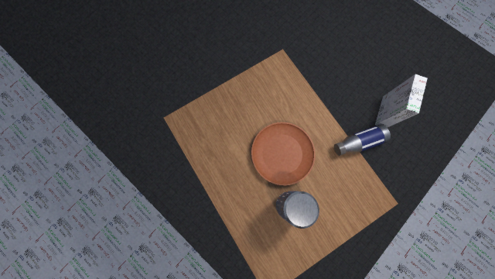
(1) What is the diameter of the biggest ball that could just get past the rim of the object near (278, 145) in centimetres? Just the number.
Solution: 14.6
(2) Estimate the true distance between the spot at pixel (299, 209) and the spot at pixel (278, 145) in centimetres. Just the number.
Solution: 18.7
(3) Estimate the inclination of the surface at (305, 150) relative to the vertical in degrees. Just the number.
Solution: 66
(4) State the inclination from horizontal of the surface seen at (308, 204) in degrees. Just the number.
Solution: 0
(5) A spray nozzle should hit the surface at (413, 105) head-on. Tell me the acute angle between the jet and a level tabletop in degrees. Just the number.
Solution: 89
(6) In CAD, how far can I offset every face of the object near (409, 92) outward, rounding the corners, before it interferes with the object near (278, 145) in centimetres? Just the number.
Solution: 17.3
